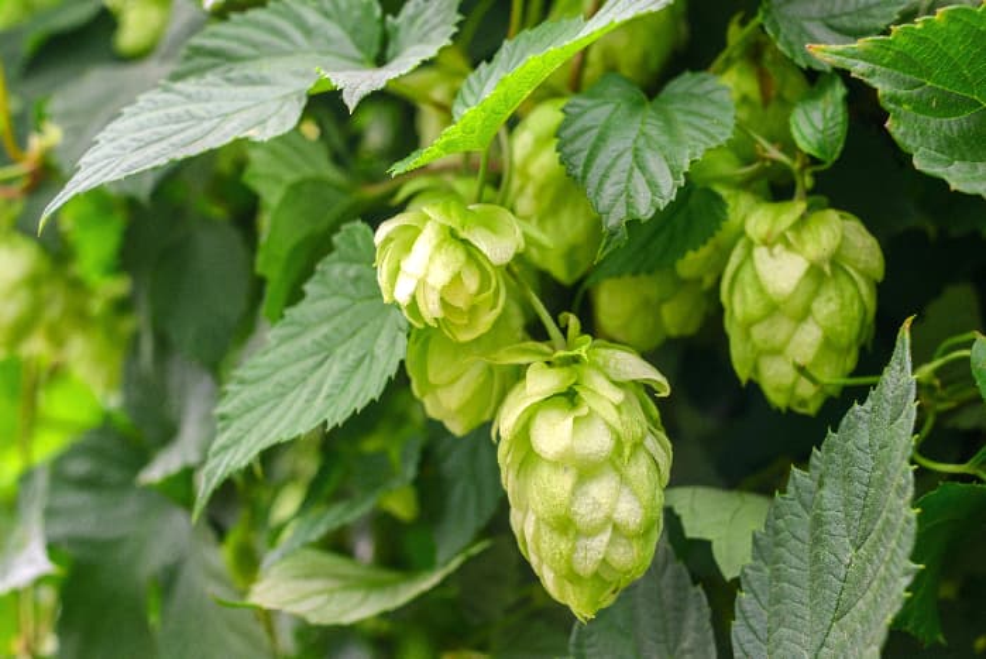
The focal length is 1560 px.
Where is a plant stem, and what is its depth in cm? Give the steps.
Pixel: (539, 309)
Endpoints: (511, 264), (564, 347)
Size in pixels = √((564 - 511)² + (347 - 264)²) = 98 px
Real size ≈ 1.7 cm
Distance from the camera = focal length × real size / size in pixels = 1560 × 1.7 / 98 = 27.1 cm
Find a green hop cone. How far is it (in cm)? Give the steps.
Pixel: (584, 469)
Endpoints: (573, 322), (587, 618)
Size in pixels = √((587 - 573)² + (618 - 322)²) = 296 px
Real size ≈ 4.7 cm
Distance from the camera = focal length × real size / size in pixels = 1560 × 4.7 / 296 = 24.8 cm
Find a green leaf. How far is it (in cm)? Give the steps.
Pixel: (312, 363)
Endpoints: (196, 512), (371, 233)
Size in pixels = √((371 - 196)² + (512 - 233)²) = 329 px
Real size ≈ 5.9 cm
Distance from the camera = focal length × real size / size in pixels = 1560 × 5.9 / 329 = 28.0 cm
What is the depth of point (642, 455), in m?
0.250
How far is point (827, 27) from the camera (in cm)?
27.4
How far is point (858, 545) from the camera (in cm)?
23.6
